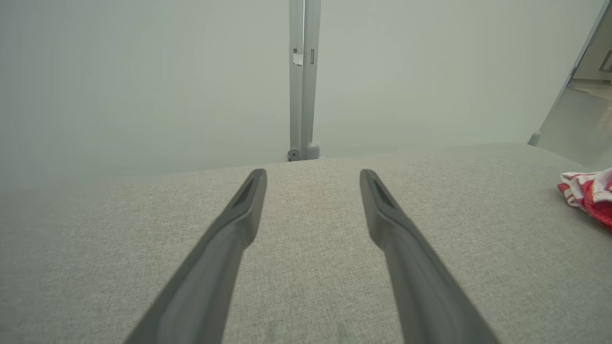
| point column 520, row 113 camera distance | 83.9 centimeters. |
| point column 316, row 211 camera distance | 26.4 centimeters. |
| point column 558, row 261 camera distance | 21.6 centimeters. |
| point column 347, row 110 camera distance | 67.6 centimeters. |
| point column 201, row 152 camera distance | 62.0 centimeters. |
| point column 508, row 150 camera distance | 45.5 centimeters. |
